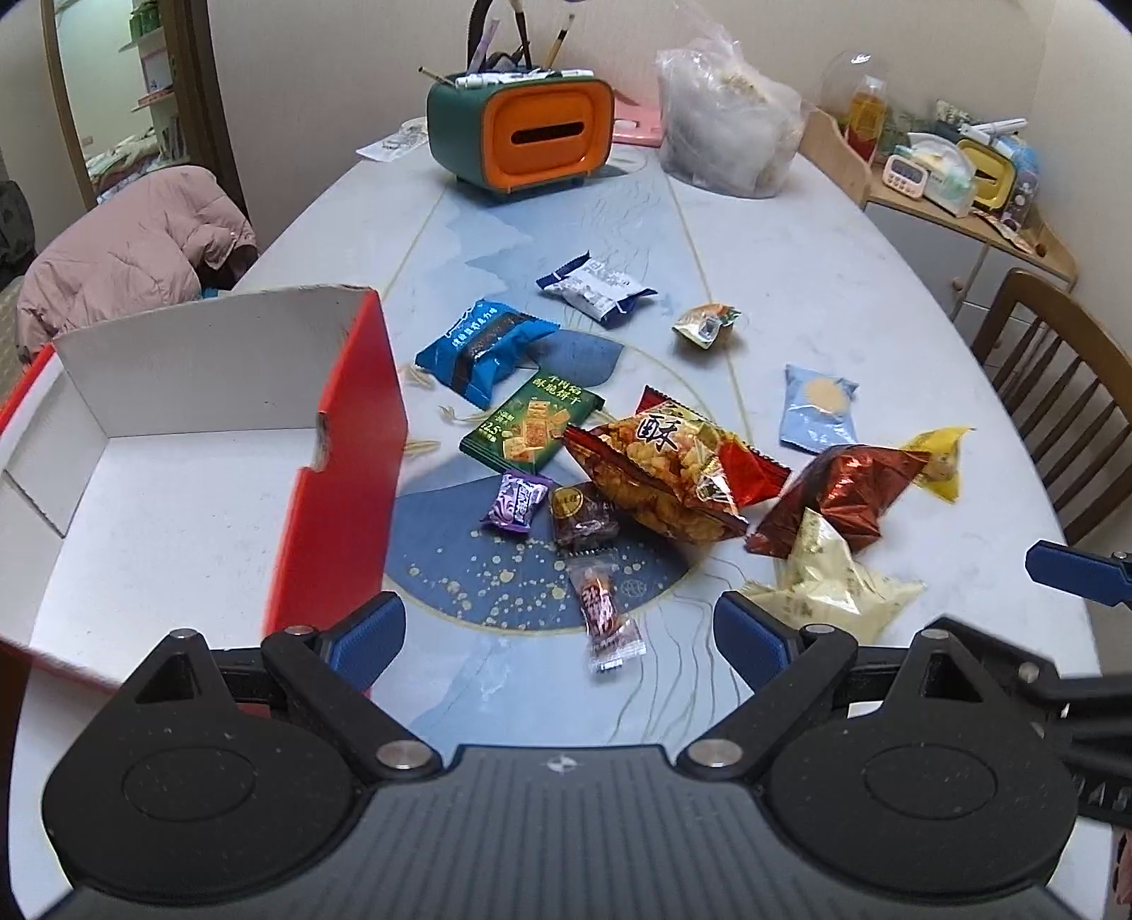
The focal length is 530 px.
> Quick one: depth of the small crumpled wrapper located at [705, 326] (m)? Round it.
0.37
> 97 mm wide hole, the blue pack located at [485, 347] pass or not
yep
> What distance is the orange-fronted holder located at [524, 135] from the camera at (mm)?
504
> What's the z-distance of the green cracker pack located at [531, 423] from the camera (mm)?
327
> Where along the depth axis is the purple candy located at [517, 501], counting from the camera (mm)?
291
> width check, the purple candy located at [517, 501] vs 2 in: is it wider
nope
